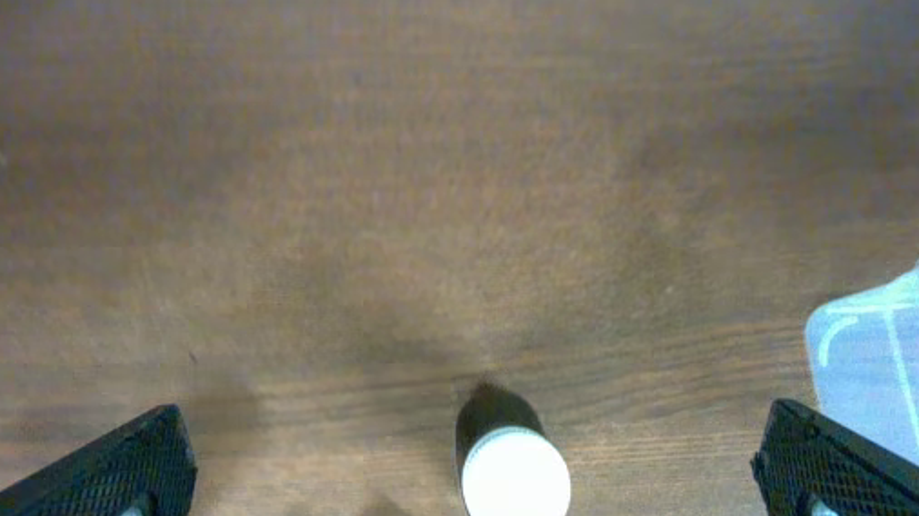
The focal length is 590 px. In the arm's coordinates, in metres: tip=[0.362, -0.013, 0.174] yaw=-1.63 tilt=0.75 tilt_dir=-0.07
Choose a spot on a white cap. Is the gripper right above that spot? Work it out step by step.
White cap: pixel (513, 478)
Going straight down, the gripper lands at: (470, 417)
Offset right in the picture ≈ 0.011 m
Offset up in the picture ≈ -0.015 m
Picture right, in the arm's axes = (cos(yaw), sin(yaw)) = (cos(-1.63), sin(-1.63)) = (-0.059, -0.998)
Picture up, in the arm's axes = (-sin(yaw), cos(yaw)) = (0.998, -0.059)
Move = offset right · picture right + offset up · picture up = 0.011 · (-0.059, -0.998) + (-0.015) · (0.998, -0.059) = (-0.016, -0.010) m
Target = tip + move = (0.362, -0.013) + (-0.016, -0.010) = (0.346, -0.023) m
Distance to move = √((-0.016)² + (-0.010)²) = 0.019 m
Lined up (within 0.02 m)? 0.019 < 0.02, so yes
